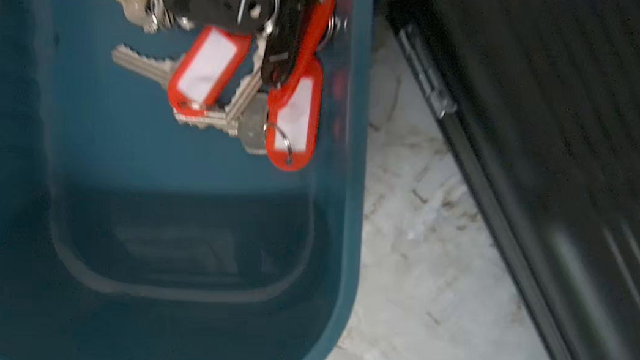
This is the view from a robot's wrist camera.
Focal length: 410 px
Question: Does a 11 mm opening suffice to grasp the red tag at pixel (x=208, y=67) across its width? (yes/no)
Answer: No

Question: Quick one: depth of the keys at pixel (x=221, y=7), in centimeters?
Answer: I'd estimate 18.3 cm.

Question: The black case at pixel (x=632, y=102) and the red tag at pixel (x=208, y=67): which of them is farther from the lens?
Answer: The red tag lies farther out.

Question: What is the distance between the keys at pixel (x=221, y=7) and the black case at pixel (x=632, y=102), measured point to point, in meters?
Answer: ~0.150 m

